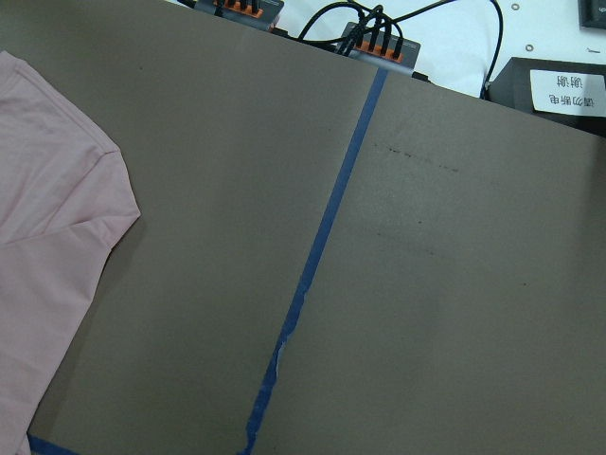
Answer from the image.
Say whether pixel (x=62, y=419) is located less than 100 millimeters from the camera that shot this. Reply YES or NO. NO
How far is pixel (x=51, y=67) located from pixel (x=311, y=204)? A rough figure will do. Around 278 millimeters
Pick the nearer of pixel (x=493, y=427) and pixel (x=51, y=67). Pixel (x=493, y=427)
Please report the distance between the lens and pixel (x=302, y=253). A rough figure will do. Around 372 millimeters
